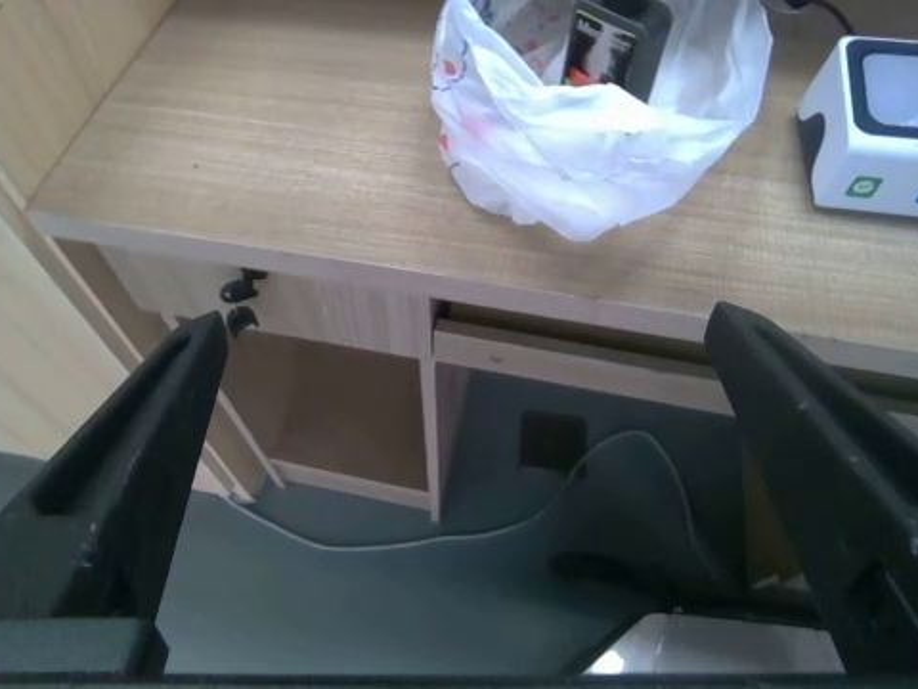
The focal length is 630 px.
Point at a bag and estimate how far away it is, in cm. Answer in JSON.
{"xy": [578, 159], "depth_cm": 34.2}
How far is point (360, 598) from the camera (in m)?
1.01
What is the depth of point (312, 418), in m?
1.03
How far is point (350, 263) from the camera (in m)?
0.45
